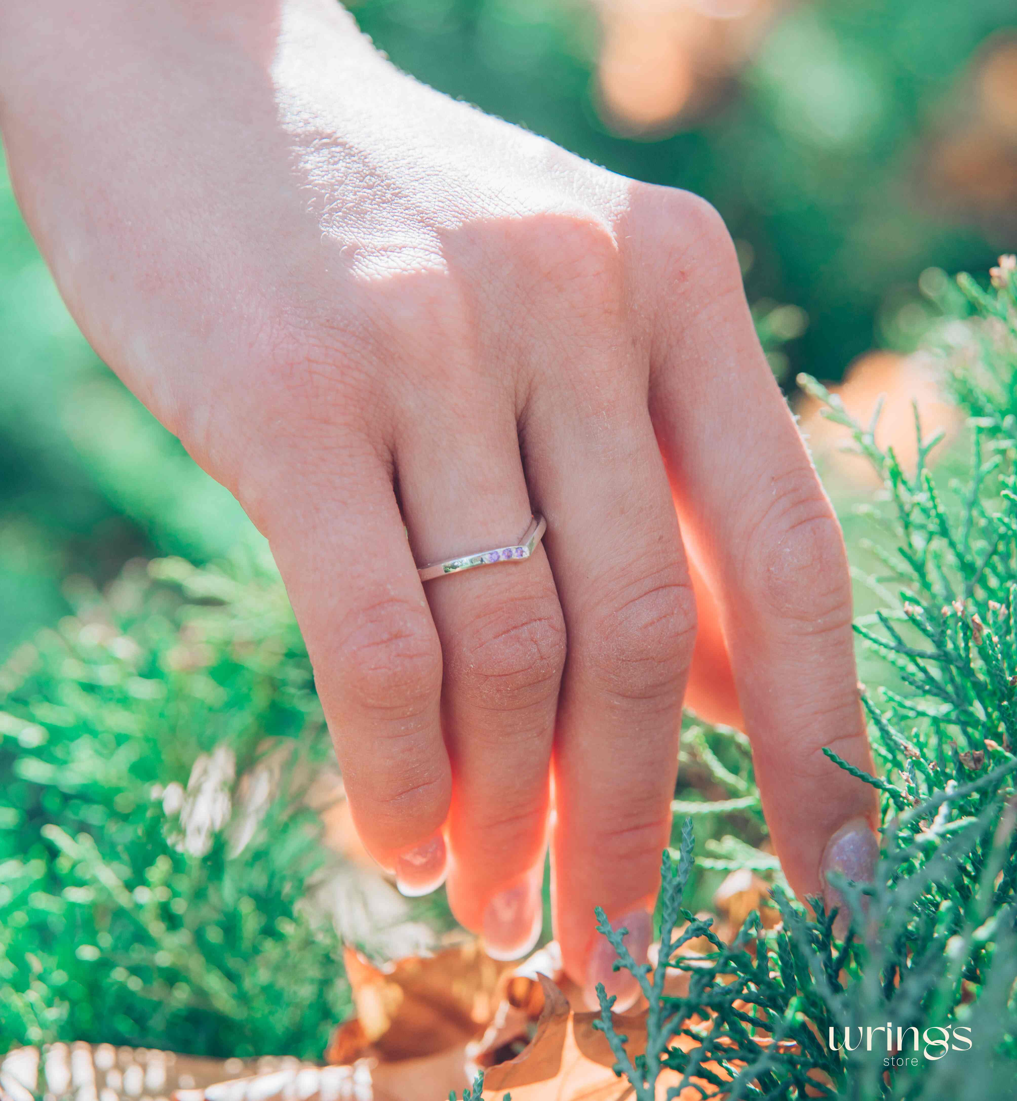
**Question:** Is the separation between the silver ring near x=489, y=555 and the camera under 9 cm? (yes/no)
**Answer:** no

